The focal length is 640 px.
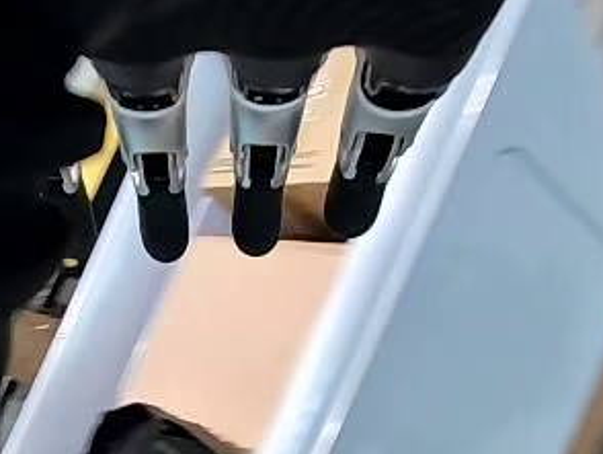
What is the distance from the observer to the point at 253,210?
171 millimetres

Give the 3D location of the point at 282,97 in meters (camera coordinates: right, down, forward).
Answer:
(-0.004, -0.025, 0.137)

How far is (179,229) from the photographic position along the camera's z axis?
0.171m

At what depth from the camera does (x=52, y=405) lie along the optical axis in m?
0.447

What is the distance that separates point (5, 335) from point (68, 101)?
22 mm

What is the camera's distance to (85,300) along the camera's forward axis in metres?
0.464

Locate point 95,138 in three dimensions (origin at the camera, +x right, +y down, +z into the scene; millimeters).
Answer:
(-20, -8, 62)

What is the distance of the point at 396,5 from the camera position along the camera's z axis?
0.081 metres

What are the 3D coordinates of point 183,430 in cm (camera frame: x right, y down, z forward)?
(-7.1, 12.2, 37.5)

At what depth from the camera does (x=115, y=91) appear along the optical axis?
12.6 cm

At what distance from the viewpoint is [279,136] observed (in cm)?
15.0

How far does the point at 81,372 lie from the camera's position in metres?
0.455

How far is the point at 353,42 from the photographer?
8.6cm

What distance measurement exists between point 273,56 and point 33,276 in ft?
0.138
